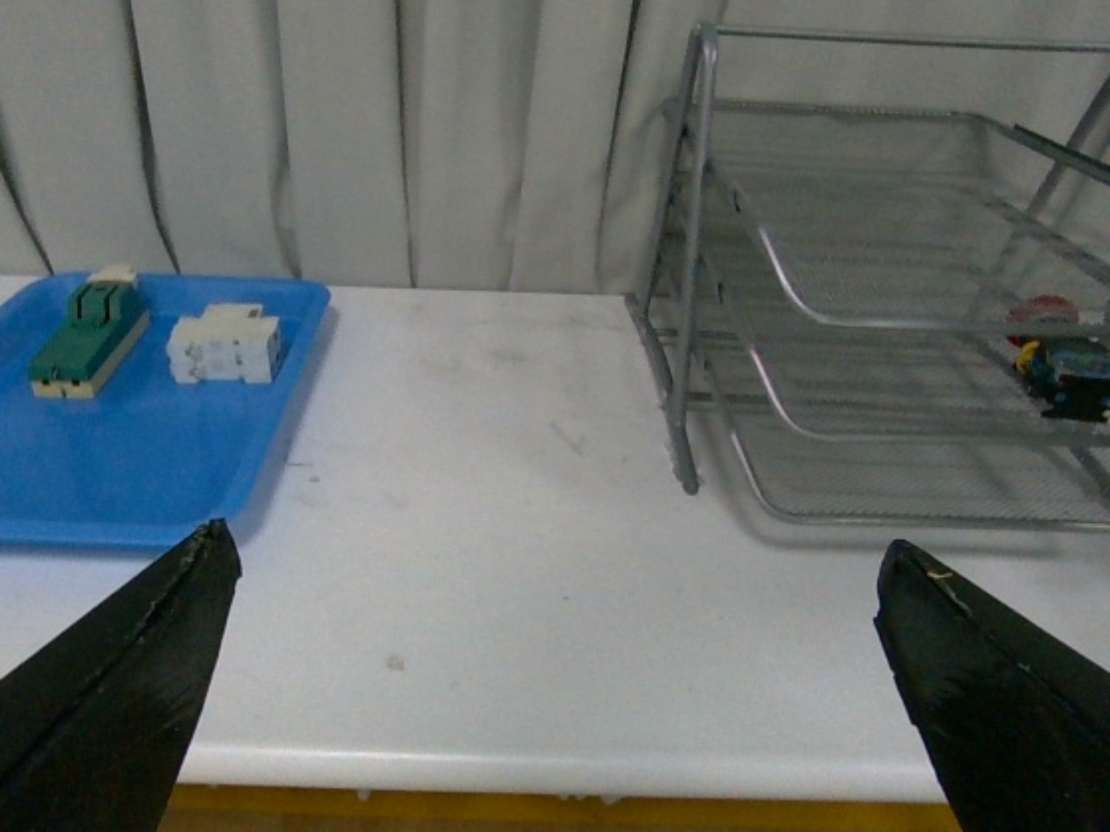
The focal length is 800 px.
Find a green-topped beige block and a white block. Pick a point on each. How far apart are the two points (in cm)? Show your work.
Green-topped beige block: at (86, 331), depth ≈ 62.0 cm
White block: at (225, 349), depth ≈ 59.6 cm
Offset in the image plane ≈ 11.8 cm
Depth offset = 62.0 - 59.6 = 2.4 cm
Distance = sqrt(offset in the image plane^2 + depth offset^2) = sqrt(11.8^2 + 2.4^2) = 12.0 cm
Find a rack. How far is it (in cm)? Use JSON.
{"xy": [693, 275], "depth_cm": 52.2}
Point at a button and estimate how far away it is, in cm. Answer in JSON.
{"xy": [1055, 361], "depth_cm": 46.5}
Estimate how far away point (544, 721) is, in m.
0.370
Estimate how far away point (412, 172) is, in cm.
69.4
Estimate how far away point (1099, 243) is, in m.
0.566
